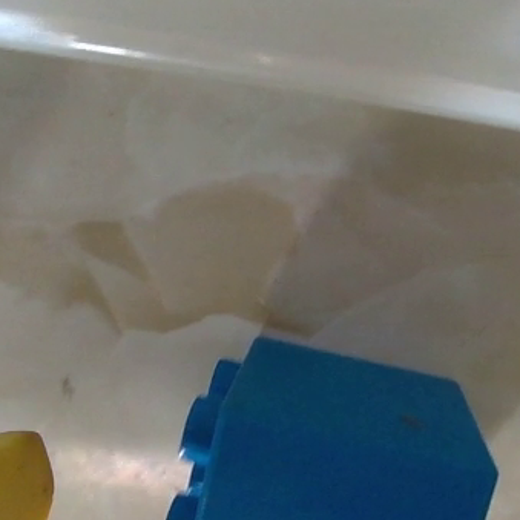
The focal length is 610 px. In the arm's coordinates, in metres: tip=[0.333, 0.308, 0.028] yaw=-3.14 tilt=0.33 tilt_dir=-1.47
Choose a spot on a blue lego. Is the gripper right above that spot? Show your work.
Blue lego: at (327, 482)
Where the gripper would land: (347, 463)
Error right in the image ≈ -0.003 m
Error up in the image ≈ 0.004 m
Image right, in the arm's axes = (cos(yaw), sin(yaw)) = (cos(-3.14), sin(-3.14)) = (-1.000, -0.002)
Image up, in the arm's axes = (-sin(yaw), cos(yaw)) = (0.002, -1.000)
Move = error right × image right + error up × image up = -0.003 × (-1.000, -0.002) + 0.004 × (0.002, -1.000) = (0.003, -0.004) m
New position = tip + move = (0.333, 0.308) + (0.003, -0.004) = (0.336, 0.304) m
Length of the move = √(0.003² + (-0.004)²) = 0.005 m
Lined up (within 0.02 m)? 0.005 < 0.02, so yes
